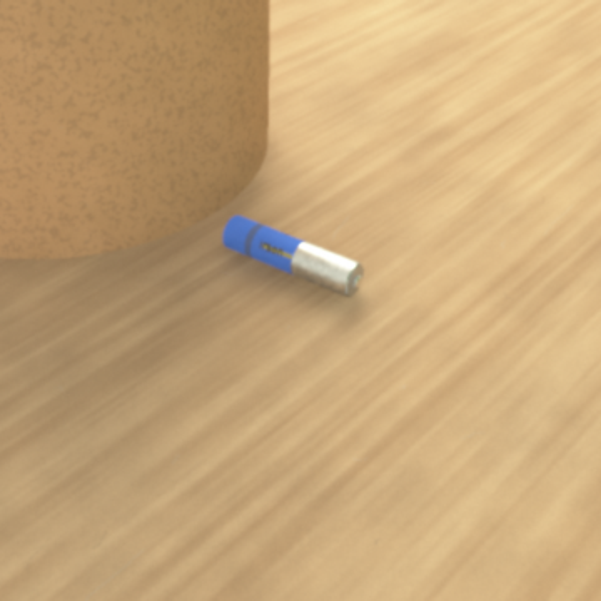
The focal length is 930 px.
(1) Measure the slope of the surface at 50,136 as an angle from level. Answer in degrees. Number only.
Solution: 88
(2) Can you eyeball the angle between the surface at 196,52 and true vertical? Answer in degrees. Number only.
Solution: 2
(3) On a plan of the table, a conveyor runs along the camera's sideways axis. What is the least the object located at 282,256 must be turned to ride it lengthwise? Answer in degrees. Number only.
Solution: 34
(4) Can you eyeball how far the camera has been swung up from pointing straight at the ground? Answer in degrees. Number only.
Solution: 50
